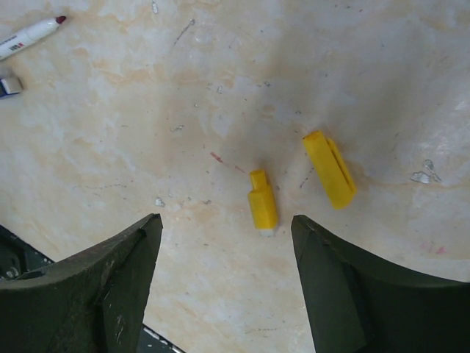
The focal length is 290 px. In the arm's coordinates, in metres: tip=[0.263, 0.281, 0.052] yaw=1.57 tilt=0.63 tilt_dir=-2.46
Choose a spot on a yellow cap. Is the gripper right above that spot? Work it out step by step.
Yellow cap: pixel (322, 150)
Going straight down, the gripper lands at: (246, 197)
Error right in the picture ≈ 0.039 m
Error up in the picture ≈ 0.034 m
Picture right, in the arm's axes = (cos(yaw), sin(yaw)) = (cos(1.57), sin(1.57)) = (0.001, 1.000)
Picture up, in the arm's axes = (-sin(yaw), cos(yaw)) = (-1.000, 0.001)
Move = error right × picture right + error up × picture up = 0.039 × (0.001, 1.000) + 0.034 × (-1.000, 0.001) = (-0.034, 0.039) m
Goal = tip + move = (0.263, 0.281) + (-0.034, 0.039) = (0.229, 0.320) m
Distance to move = √((-0.034)² + 0.039²) = 0.052 m
Lined up (within 0.02 m)? 0.052 ≥ 0.02, so no
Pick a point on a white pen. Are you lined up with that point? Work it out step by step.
White pen: pixel (30, 34)
Going straight down, the gripper lands at: (246, 197)
Error right in the picture ≈ -0.163 m
Error up in the picture ≈ 0.090 m
Picture right, in the arm's axes = (cos(yaw), sin(yaw)) = (cos(1.57), sin(1.57)) = (0.001, 1.000)
Picture up, in the arm's axes = (-sin(yaw), cos(yaw)) = (-1.000, 0.001)
Move = error right × picture right + error up × picture up = -0.163 × (0.001, 1.000) + 0.090 × (-1.000, 0.001) = (-0.090, -0.163) m
Goal = tip + move = (0.263, 0.281) + (-0.090, -0.163) = (0.173, 0.118) m
Distance to move = √((-0.090)² + (-0.163)²) = 0.186 m
Lined up (within 0.02 m)? 0.186 ≥ 0.02, so no
